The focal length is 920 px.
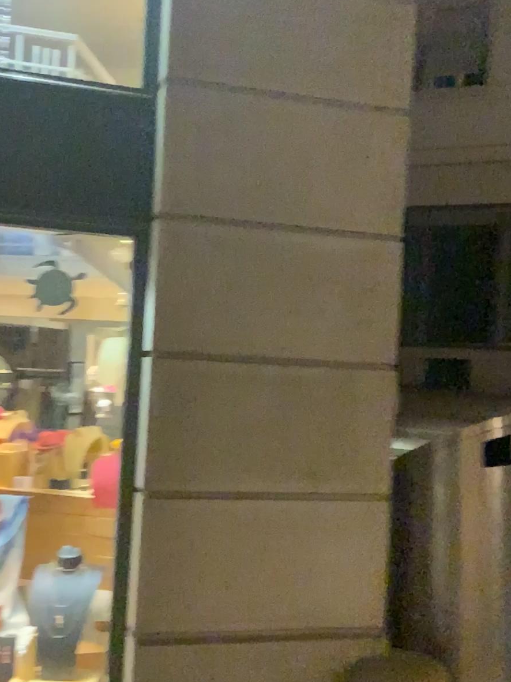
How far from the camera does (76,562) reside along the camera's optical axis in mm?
3528

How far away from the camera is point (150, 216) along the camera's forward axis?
3.15 m

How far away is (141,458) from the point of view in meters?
3.12

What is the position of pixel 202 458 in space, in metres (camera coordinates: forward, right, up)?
(3.16, -0.18, -0.40)

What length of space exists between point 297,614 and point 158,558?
0.54 m

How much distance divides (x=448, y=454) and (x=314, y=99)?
1.44 metres

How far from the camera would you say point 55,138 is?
3197 mm

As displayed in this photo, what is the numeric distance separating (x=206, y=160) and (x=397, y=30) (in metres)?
0.88

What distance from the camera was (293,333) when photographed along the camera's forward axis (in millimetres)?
3261

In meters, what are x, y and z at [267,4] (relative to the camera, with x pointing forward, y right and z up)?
(3.24, 0.04, 1.19)

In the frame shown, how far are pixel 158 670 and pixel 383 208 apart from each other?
5.88ft

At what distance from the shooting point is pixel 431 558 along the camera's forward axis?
355cm

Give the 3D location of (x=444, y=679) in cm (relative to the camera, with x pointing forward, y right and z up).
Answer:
(354, 73, -130)

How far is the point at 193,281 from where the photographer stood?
10.4ft

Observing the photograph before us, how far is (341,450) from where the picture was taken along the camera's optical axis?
3.30 m

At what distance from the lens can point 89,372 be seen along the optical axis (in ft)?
10.8

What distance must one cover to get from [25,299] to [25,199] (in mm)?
342
